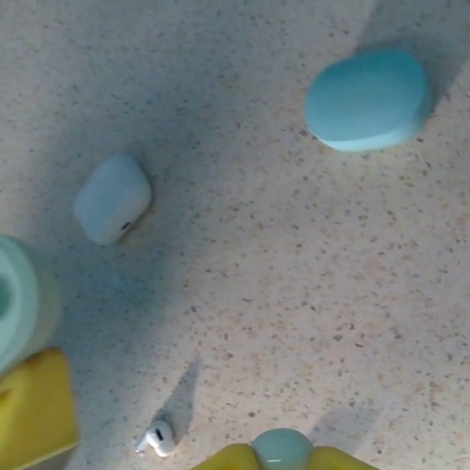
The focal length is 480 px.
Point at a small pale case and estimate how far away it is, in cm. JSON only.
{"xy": [113, 200], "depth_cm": 30.9}
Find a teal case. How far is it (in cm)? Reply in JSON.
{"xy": [366, 99], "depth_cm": 21.9}
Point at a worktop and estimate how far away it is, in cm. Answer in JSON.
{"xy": [315, 307], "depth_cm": 26.0}
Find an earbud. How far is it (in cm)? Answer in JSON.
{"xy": [280, 468], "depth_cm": 9.0}
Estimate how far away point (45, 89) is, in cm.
37.4
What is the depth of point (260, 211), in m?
0.277
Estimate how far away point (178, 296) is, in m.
0.307
